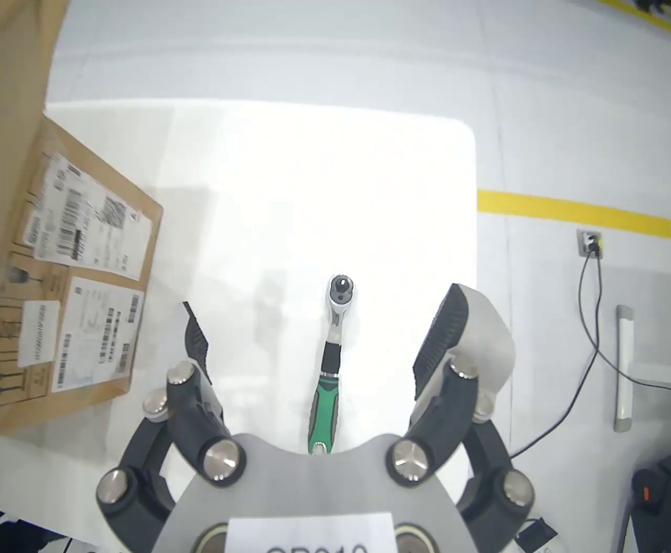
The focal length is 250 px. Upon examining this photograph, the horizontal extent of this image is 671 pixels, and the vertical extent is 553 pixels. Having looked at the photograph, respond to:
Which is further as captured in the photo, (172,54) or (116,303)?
(172,54)

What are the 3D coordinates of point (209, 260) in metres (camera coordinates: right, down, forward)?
(-0.141, -0.019, 0.309)

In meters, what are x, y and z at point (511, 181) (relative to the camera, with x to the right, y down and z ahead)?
(0.782, -0.398, 1.003)

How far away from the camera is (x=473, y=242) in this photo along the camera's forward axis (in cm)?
31.6

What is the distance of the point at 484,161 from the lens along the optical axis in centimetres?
101.8

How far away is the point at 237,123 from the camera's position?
13.37 inches

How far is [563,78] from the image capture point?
3.730ft

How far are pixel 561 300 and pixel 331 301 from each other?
1.06 m

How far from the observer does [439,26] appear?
1.18 m

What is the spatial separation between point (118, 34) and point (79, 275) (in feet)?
5.61

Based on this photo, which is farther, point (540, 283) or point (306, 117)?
point (540, 283)

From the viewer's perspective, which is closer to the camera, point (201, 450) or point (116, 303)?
point (201, 450)

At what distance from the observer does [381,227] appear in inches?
12.48

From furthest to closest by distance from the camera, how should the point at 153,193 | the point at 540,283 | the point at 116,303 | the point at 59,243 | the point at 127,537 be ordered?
1. the point at 540,283
2. the point at 153,193
3. the point at 116,303
4. the point at 59,243
5. the point at 127,537

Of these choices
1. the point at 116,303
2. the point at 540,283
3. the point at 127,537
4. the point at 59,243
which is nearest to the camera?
the point at 127,537

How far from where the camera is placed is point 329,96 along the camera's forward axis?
106.9 centimetres

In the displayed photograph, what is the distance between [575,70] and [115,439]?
222.7 centimetres

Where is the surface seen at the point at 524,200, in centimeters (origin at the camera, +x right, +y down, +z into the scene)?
(81.1, -31.0, 97.4)

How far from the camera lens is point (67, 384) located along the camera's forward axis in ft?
0.67

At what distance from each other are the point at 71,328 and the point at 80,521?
0.26 m

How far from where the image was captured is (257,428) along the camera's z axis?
0.28 m

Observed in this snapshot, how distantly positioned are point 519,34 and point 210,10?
5.339 ft

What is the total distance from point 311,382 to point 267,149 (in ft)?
0.98
